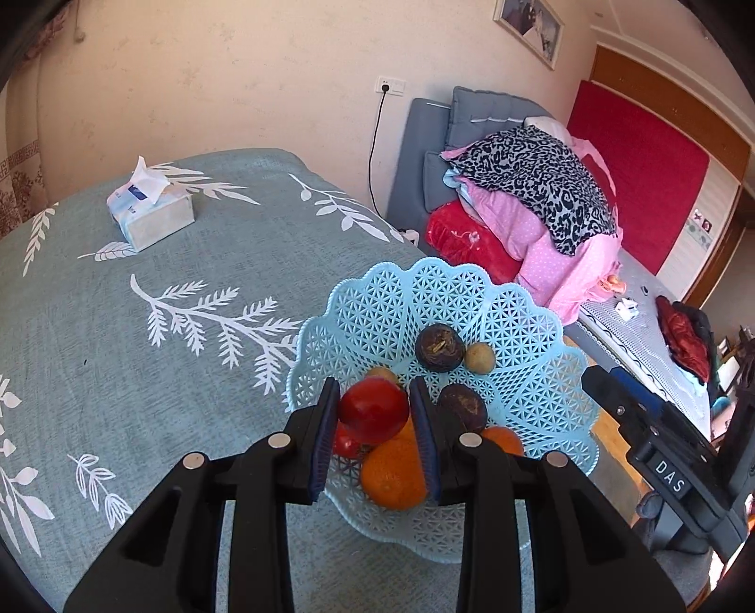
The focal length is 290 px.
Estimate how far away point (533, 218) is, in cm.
102.9
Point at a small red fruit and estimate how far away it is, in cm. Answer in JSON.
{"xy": [373, 409], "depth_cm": 10.4}
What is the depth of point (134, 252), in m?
0.254
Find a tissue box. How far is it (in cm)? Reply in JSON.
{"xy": [145, 222], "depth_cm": 24.5}
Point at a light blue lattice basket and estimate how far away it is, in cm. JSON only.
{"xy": [373, 320], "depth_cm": 22.6}
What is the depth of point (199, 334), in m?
0.211
